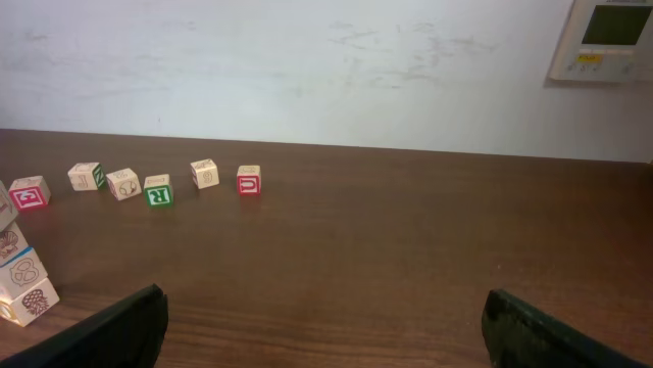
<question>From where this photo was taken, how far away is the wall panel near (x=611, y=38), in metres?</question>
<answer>I'd estimate 0.504 metres.</answer>
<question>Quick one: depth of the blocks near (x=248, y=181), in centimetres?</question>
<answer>Close to 45.9 centimetres.</answer>
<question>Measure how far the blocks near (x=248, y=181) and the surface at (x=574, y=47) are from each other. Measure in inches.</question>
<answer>Somewhere around 21.4 inches.</answer>
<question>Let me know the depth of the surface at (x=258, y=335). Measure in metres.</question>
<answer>0.274 metres from the camera.</answer>
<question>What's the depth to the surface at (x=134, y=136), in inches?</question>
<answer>Estimated at 25.2 inches.</answer>
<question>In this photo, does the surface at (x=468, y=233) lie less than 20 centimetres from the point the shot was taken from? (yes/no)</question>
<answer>no</answer>
